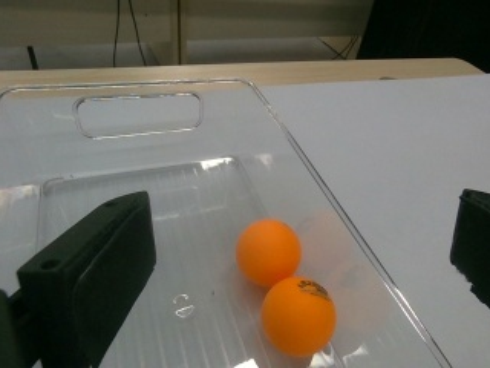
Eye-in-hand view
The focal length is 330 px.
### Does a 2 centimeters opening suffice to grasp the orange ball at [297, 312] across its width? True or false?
False.

